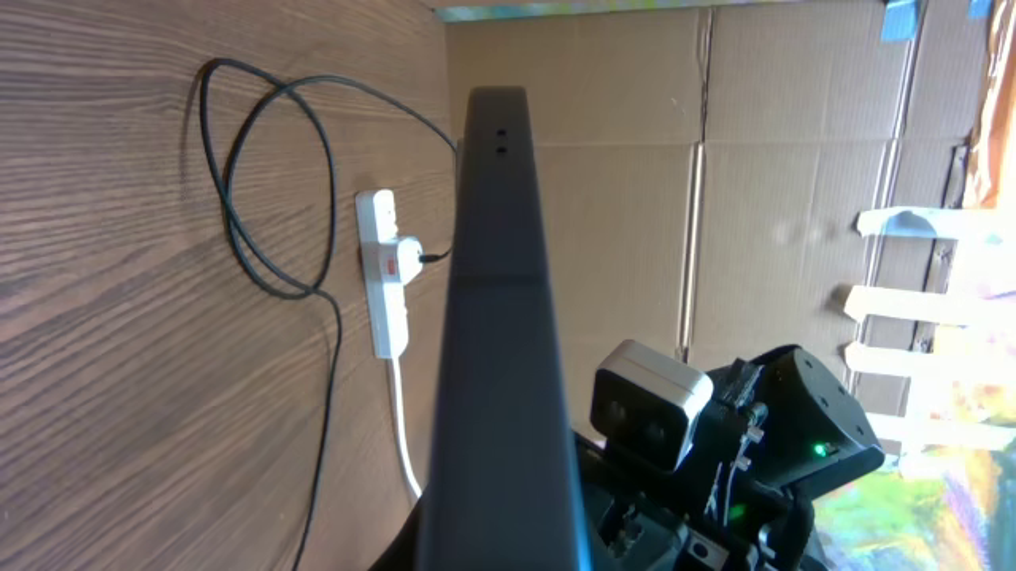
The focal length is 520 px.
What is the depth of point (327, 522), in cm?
53.3
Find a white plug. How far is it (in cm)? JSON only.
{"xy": [389, 252], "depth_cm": 58.9}
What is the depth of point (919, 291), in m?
0.886
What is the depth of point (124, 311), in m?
0.301
